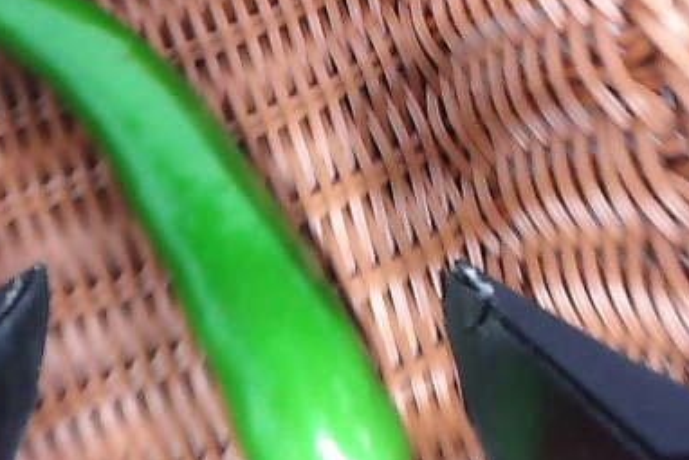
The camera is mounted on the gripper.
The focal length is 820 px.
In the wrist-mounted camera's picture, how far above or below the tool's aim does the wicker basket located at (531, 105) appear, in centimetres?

1.5 centimetres up

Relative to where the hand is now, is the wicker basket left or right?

Right

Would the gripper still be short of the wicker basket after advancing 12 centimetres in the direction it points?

No

